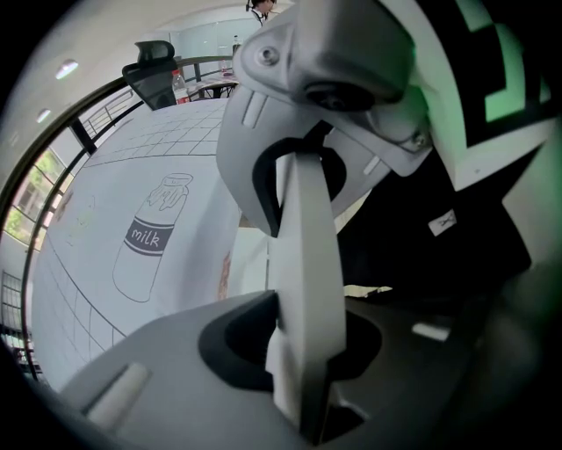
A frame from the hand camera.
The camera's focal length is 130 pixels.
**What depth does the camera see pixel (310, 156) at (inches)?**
The camera is 3.9in from pixel (310, 156).

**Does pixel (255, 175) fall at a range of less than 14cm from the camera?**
Yes

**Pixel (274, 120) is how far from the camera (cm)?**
About 4.9cm from the camera.

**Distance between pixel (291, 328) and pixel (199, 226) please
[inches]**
~6.1in

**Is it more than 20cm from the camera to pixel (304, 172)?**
No

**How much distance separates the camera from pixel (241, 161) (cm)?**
Somewhere near 6.4cm.

